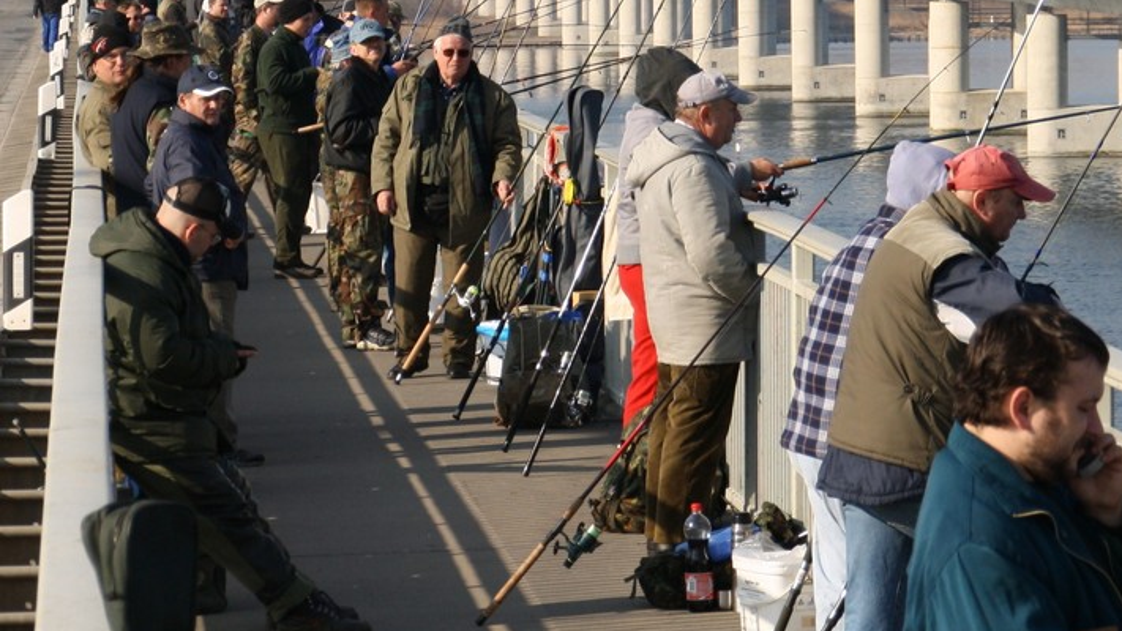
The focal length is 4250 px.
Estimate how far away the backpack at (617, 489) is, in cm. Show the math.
Endpoints: (644, 430), (640, 534)
Actual size ≈ 32.0 cm
Apparent size = √((644 - 640)² + (534 - 430)²) = 104 px
Distance = focal length × actual size / apparent size = 4250 × 32.0 / 104 = 1307.7 cm
